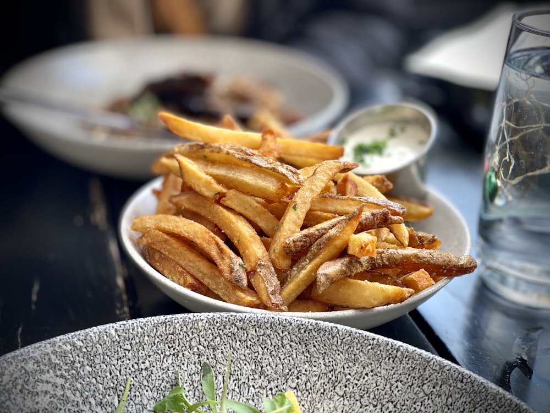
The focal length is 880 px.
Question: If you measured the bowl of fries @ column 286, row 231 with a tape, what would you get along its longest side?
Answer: 15.9 cm.

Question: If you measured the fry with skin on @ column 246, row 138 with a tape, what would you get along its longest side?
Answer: 9.0 cm.

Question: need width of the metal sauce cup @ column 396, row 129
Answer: 5.0 cm.

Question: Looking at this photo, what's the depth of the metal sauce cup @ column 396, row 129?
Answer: 49.2 cm.

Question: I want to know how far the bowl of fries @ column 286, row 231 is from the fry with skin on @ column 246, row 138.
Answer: 6.6 cm.

